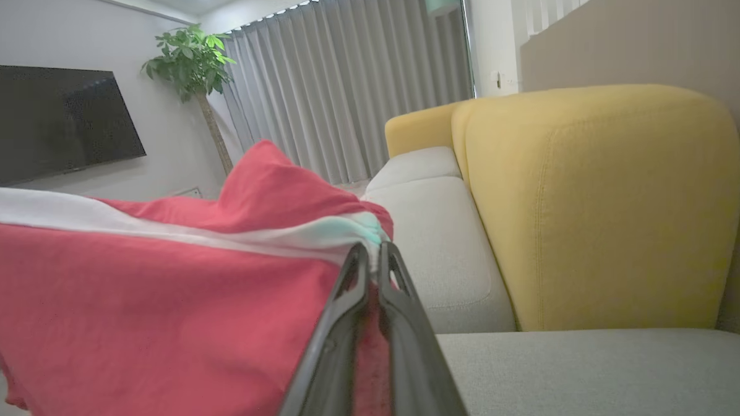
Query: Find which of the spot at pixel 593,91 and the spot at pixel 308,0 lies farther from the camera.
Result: The spot at pixel 308,0.
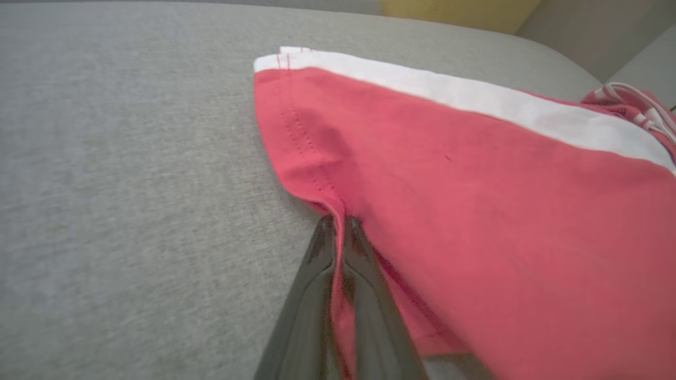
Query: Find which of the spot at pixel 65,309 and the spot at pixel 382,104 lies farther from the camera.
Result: The spot at pixel 382,104.
